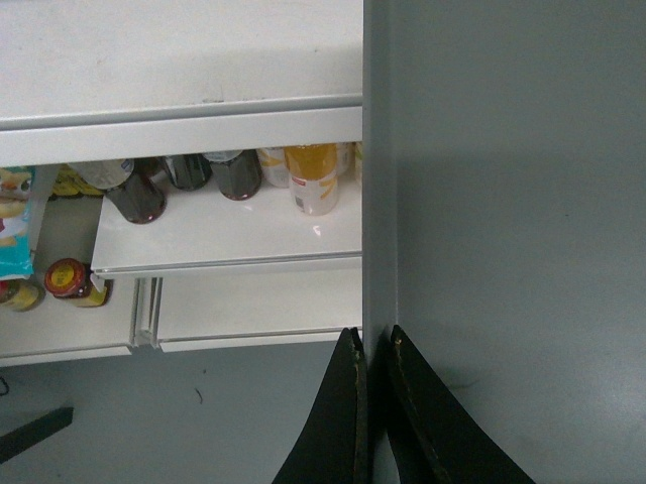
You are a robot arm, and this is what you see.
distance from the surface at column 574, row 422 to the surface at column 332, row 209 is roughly forty-eight centimetres
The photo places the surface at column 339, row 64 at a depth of twenty-eight centimetres.
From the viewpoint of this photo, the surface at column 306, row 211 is fifty-six centimetres away.
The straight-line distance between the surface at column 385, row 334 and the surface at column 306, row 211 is forty-seven centimetres.
